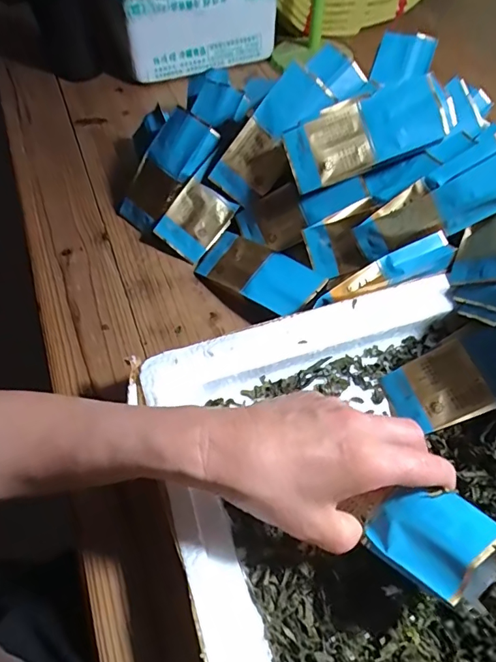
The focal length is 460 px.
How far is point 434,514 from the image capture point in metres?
0.248

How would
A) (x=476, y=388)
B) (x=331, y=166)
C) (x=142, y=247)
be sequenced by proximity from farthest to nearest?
(x=142, y=247) > (x=331, y=166) > (x=476, y=388)

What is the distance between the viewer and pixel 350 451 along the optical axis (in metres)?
0.231

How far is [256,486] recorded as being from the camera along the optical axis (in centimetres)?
22.3

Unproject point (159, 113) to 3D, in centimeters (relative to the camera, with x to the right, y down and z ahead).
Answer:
(-10.5, -25.7, 55.3)

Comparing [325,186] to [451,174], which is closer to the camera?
[451,174]

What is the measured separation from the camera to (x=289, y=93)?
434 mm

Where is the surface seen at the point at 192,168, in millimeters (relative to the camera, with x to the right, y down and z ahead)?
(-58, -168, 482)

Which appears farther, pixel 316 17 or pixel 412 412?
pixel 316 17

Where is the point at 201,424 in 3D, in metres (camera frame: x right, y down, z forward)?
(-0.024, 0.050, 0.241)

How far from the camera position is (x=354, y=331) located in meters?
0.373

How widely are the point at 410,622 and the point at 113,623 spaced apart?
0.187 metres

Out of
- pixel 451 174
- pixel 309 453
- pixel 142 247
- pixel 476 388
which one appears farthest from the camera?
pixel 142 247

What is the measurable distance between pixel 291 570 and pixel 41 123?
911mm

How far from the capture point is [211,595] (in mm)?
257

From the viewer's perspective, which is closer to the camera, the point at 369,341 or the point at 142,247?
the point at 369,341

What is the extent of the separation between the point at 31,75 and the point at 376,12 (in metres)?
0.578

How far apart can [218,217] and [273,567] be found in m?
0.332

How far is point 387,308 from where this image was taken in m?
0.383

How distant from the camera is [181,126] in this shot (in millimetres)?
478

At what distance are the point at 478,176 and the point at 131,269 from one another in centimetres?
32.8

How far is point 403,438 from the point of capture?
9.85 inches
